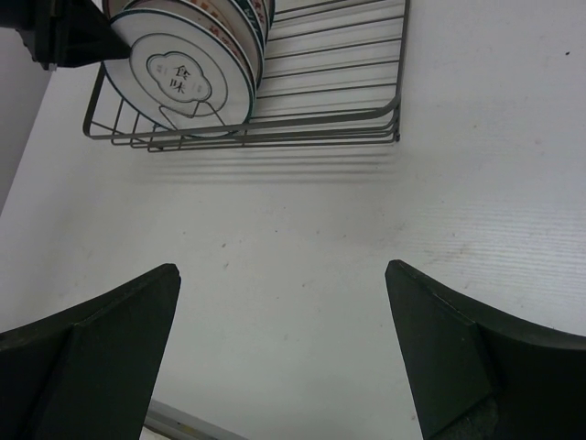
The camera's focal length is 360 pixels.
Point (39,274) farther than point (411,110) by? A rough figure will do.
0.19 m
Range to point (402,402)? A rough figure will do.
0.34 m
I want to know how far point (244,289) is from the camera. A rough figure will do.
0.44 m
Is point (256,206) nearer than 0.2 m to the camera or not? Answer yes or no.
No
